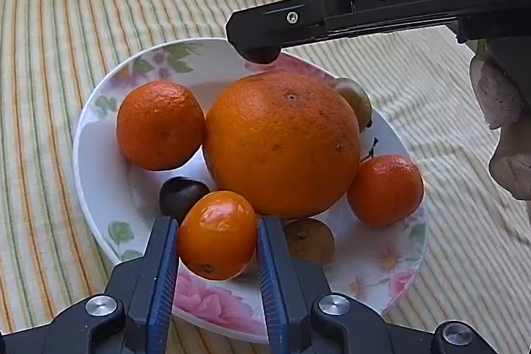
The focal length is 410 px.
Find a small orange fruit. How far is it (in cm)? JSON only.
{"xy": [160, 117], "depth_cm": 16.5}
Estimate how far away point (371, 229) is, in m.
0.190
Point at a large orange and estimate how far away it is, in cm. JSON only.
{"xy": [282, 144], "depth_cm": 15.9}
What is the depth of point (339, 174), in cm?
16.6
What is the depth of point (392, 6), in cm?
10.9
